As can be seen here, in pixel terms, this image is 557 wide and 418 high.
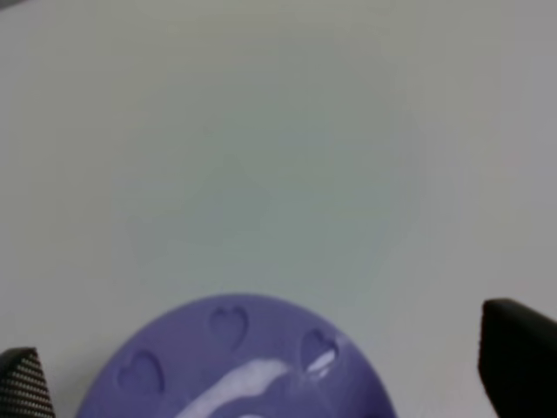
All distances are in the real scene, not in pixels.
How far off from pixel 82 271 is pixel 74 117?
0.221 feet

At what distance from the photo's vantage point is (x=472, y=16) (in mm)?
283

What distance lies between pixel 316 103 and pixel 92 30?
0.345 feet

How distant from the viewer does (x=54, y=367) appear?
0.535ft

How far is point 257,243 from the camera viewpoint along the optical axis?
195 millimetres

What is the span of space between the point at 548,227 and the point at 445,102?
7.2cm

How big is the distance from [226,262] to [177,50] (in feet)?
0.354

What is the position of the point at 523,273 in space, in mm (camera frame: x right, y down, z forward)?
(96, 26, 209)

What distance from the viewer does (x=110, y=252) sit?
18.5 centimetres

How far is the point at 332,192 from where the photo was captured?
212mm

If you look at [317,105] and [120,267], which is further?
[317,105]

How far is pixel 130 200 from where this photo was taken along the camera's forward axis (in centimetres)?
19.7

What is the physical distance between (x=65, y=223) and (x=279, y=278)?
0.257 ft

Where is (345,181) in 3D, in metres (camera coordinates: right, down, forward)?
(0.028, -0.010, 0.216)

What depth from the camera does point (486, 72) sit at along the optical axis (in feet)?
0.866

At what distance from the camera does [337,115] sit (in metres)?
0.233

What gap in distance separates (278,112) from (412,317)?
10.1 cm

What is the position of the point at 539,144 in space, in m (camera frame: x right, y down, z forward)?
(0.119, -0.027, 0.243)

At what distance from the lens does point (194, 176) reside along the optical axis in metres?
0.206

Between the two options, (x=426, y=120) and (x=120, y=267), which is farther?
(x=426, y=120)

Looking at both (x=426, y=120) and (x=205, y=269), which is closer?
(x=205, y=269)
